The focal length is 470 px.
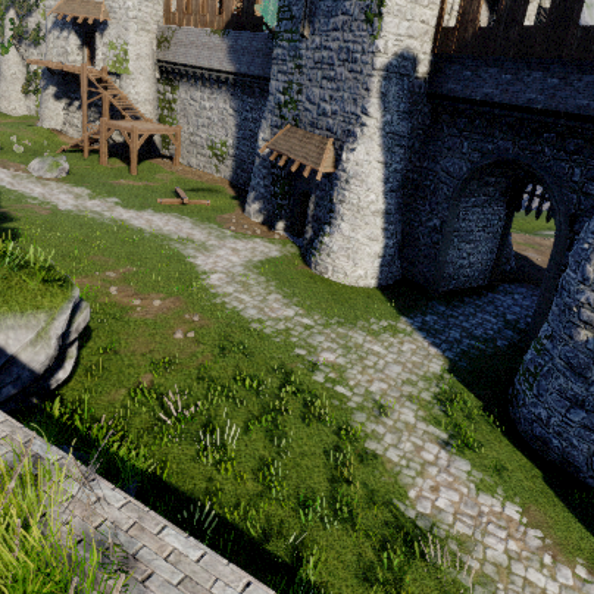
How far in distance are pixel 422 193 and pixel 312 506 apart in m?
14.5

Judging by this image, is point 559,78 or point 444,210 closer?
point 559,78

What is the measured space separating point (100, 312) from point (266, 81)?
18.9m

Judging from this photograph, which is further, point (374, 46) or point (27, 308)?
point (374, 46)

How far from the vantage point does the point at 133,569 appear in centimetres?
352

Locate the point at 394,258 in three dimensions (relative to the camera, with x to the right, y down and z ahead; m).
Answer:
(4.52, -1.84, 21.03)

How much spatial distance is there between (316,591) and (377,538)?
176 centimetres

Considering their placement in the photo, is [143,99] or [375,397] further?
[143,99]

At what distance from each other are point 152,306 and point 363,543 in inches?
417

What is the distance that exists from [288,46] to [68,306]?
730 inches

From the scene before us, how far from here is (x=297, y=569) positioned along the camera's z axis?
9.06 metres

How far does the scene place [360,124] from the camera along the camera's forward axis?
18.5m

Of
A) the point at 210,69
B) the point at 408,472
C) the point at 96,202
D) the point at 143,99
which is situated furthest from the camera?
the point at 143,99

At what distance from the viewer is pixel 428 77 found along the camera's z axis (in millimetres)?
18301

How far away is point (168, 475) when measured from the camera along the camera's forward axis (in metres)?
10.6

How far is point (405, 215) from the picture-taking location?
69.2 ft

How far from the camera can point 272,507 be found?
1012cm

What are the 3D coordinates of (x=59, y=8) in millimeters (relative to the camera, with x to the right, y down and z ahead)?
(-18356, -22589, 35887)

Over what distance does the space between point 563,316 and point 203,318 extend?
11.1 metres

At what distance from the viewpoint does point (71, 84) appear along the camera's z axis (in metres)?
39.4

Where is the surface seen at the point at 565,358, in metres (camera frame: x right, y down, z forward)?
(6.75, 1.50, 11.45)

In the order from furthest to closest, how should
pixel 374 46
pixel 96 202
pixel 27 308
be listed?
1. pixel 96 202
2. pixel 374 46
3. pixel 27 308

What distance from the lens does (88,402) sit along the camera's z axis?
12437mm
